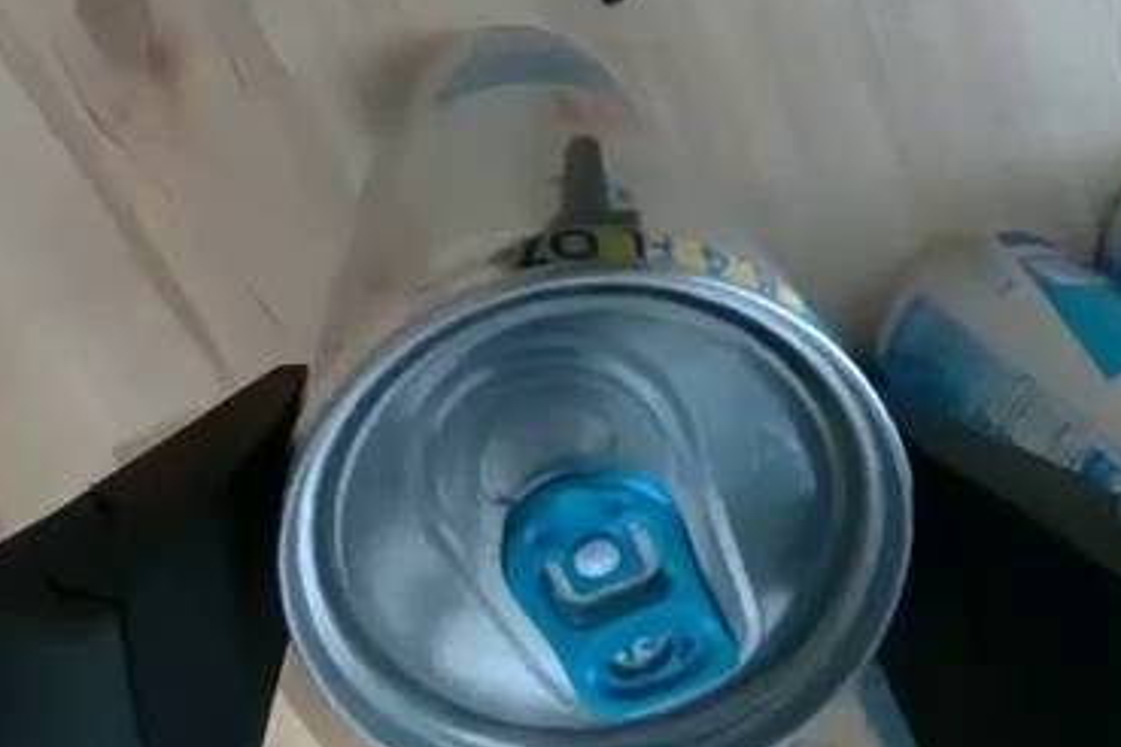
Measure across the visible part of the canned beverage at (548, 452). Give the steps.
Physical span ≈ 4.9 cm
Edge pixels: (303, 660), (769, 266)
Span in the image = √((769 − 303)² + (660 − 266)²) = 610 px
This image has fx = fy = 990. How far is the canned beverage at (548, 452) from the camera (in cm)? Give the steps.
Depth = focal length × physical span ÷ span in the image = 990 × 4.9 ÷ 610 = 8.0 cm
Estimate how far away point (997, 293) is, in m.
0.20
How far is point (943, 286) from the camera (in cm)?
21.0
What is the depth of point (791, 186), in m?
0.21
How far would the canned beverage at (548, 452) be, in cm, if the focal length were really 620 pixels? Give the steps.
Depth = focal length × physical span ÷ span in the image = 620 × 4.9 ÷ 610 = 5.0 cm
